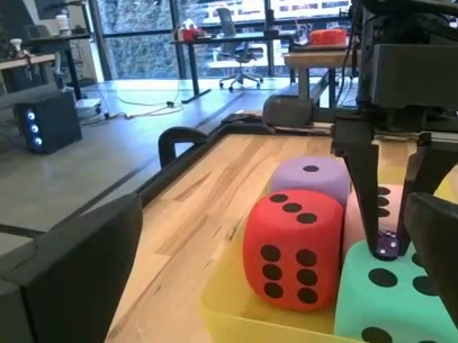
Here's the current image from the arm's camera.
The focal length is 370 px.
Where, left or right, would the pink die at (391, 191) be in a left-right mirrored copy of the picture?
Left.
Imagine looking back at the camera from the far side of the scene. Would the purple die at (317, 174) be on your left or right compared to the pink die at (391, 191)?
Right.
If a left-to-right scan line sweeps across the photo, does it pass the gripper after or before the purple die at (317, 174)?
Before.
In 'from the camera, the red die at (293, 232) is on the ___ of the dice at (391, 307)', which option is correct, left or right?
Left.
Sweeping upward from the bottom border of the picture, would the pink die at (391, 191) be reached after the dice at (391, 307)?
Yes.
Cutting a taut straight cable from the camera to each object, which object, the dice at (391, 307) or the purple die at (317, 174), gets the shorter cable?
The dice.
